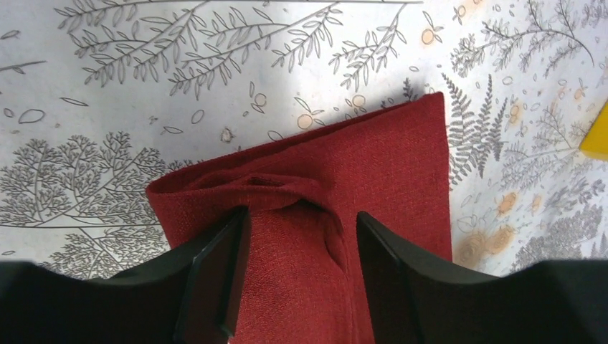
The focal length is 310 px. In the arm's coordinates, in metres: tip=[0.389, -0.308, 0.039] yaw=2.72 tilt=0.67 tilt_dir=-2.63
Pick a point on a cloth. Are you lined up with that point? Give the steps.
Cloth: at (366, 164)
Going straight down, the gripper lands at: (292, 206)
Gap right in the picture ~ 0.046 m
Gap up in the picture ~ 0.015 m
Picture right, in the arm's axes = (cos(yaw), sin(yaw)) = (cos(2.72), sin(2.72)) = (-0.912, 0.409)
Picture up, in the arm's axes = (-sin(yaw), cos(yaw)) = (-0.409, -0.912)
Move = gap right * picture right + gap up * picture up = 0.046 * (-0.912, 0.409) + 0.015 * (-0.409, -0.912) = (-0.048, 0.005) m
Goal = tip + move = (0.389, -0.308) + (-0.048, 0.005) = (0.341, -0.303) m
Length of the move = sqrt((-0.048)**2 + 0.005**2) = 0.048 m
Lined up (within 0.02 m)? 0.048 >= 0.02, so no
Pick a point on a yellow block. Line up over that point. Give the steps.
Yellow block: at (594, 146)
Going straight down, the gripper lands at: (292, 206)
Gap right in the picture ~ 0.297 m
Gap up in the picture ~ 0.000 m
Picture right, in the arm's axes = (cos(yaw), sin(yaw)) = (cos(2.72), sin(2.72)) = (-0.912, 0.409)
Picture up, in the arm's axes = (-sin(yaw), cos(yaw)) = (-0.409, -0.912)
Move = gap right * picture right + gap up * picture up = 0.297 * (-0.912, 0.409) + 0.000 * (-0.409, -0.912) = (-0.271, 0.121) m
Goal = tip + move = (0.389, -0.308) + (-0.271, 0.121) = (0.118, -0.187) m
Length of the move = sqrt((-0.271)**2 + 0.121**2) = 0.297 m
Lined up before the move (within 0.02 m)? 0.297 >= 0.02, so no
